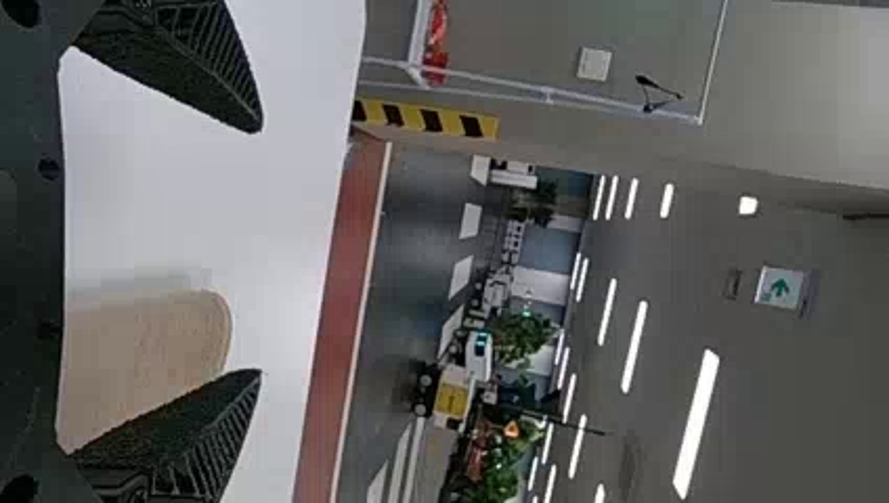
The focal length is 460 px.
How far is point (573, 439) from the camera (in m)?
8.66
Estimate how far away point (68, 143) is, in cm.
24.0
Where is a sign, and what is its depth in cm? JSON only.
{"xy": [778, 290], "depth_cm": 264.9}
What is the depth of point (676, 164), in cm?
199.8
